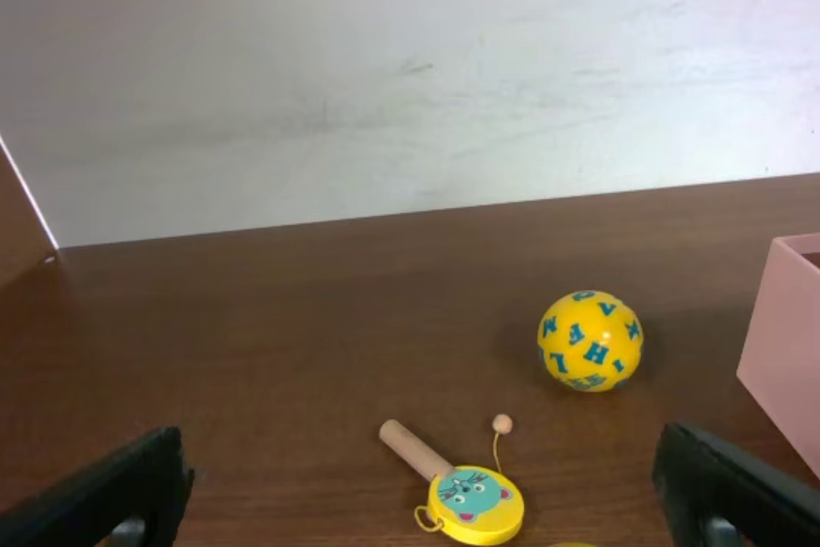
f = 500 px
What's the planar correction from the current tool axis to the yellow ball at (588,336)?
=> right by 10.2cm, then down by 10.1cm
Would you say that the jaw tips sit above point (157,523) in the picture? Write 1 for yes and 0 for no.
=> 1
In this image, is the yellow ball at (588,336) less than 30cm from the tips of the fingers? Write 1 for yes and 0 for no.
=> 1
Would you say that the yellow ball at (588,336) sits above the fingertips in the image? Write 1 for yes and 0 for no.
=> 1
